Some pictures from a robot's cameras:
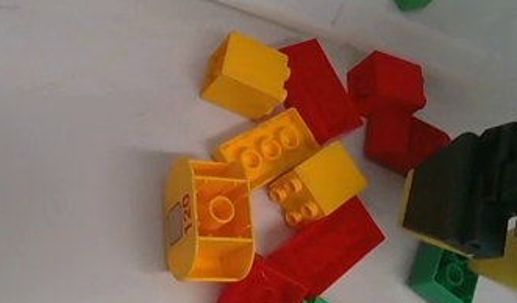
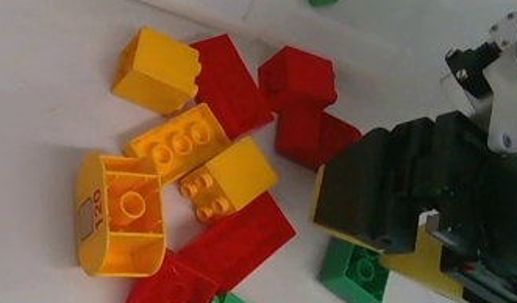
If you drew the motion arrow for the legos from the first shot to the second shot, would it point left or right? Left
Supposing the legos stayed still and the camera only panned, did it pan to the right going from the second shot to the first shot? No
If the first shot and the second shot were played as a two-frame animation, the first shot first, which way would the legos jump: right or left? Left
